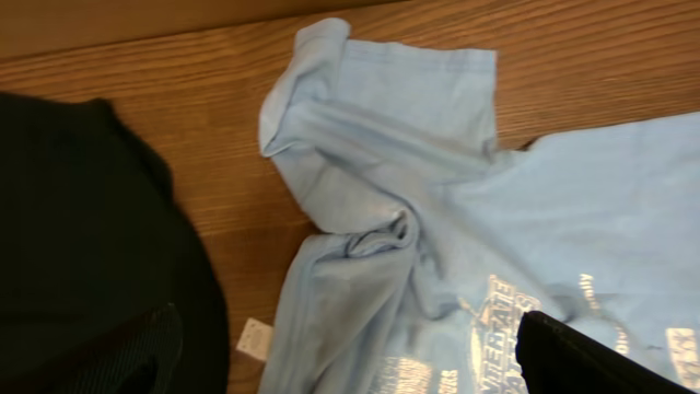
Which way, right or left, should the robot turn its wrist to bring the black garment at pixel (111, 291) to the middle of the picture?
left
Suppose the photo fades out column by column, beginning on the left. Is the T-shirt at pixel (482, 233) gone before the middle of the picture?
no
